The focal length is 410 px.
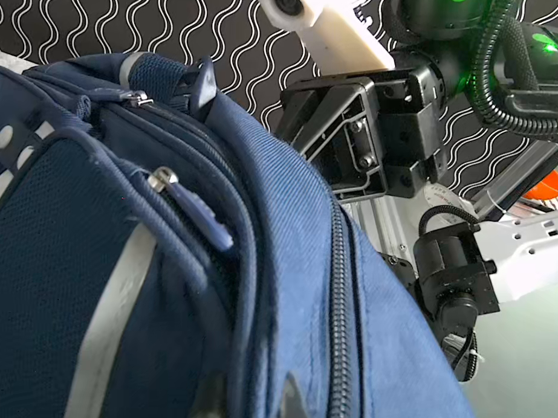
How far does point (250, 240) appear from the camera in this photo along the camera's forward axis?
0.104 m

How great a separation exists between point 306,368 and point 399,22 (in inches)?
8.78

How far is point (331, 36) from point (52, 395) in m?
0.213

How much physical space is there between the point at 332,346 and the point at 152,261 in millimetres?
57

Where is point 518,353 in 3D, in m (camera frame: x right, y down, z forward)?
(0.321, 0.178, 0.589)

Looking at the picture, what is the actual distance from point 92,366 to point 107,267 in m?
0.027

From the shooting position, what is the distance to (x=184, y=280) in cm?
11.4

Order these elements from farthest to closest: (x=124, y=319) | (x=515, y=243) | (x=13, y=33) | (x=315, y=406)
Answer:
(x=13, y=33) → (x=515, y=243) → (x=124, y=319) → (x=315, y=406)

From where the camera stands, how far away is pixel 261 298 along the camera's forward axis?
9.2cm

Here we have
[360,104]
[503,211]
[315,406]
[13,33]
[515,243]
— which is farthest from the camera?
[503,211]

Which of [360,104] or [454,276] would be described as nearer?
[360,104]

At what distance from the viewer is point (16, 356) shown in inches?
5.11

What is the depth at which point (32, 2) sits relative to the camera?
548 millimetres

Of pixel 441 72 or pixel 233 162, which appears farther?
pixel 441 72

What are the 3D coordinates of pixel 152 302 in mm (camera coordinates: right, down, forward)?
(-38, 25, 121)

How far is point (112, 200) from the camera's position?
130mm

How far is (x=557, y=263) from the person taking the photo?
417mm

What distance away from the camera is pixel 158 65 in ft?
0.556

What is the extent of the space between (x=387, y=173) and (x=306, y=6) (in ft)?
0.354

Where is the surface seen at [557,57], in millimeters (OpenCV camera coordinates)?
(185, -96, 271)

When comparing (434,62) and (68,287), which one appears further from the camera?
(434,62)

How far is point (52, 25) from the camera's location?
570 millimetres
